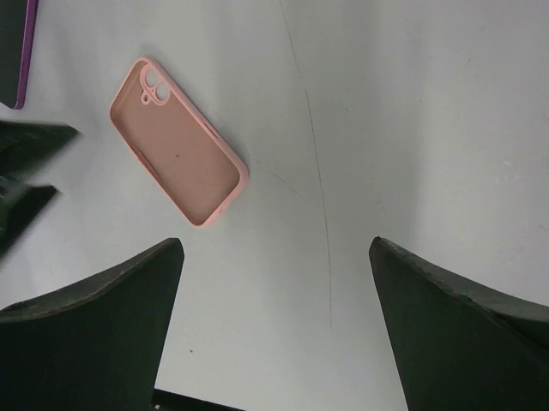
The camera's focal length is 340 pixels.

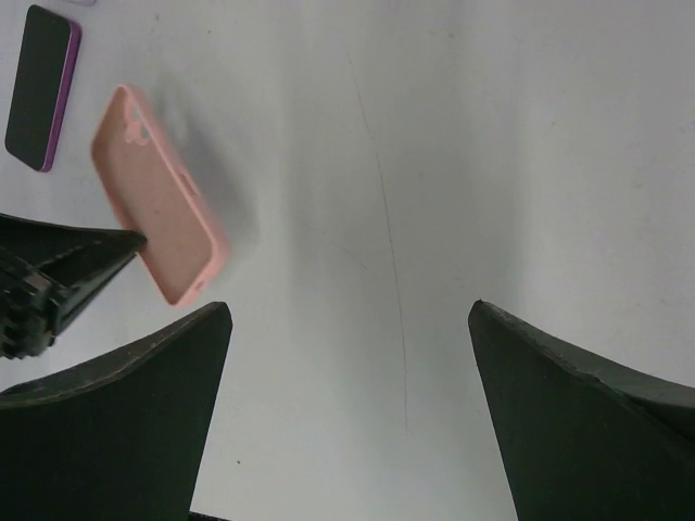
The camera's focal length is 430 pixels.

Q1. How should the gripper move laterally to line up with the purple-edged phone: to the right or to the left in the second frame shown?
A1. left

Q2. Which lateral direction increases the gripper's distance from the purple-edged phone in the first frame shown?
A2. right

